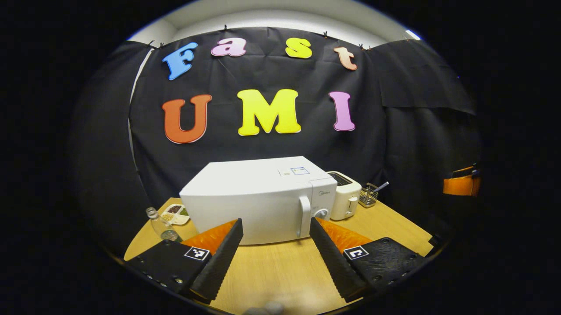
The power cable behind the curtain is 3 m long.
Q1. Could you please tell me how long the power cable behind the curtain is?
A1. The power cable behind the curtain is 3 m long.

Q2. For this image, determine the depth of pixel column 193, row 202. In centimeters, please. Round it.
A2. roughly 27 cm

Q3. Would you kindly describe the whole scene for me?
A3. Several kitchen items stand on a light wooden table, seen through a wide fisheye lens with two gripper fingers in the foreground. Behind the table hangs a black curtain decorated with colourful letters.

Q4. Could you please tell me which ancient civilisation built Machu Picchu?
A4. Machu Picchu was built by the Inca.

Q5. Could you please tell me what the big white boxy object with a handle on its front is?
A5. It is a microwave.

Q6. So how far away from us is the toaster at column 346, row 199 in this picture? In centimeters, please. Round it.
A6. roughly 43 cm

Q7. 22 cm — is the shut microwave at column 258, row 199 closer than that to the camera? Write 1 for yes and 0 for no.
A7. 0

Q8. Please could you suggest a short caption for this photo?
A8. Kitchen items below colourful letters

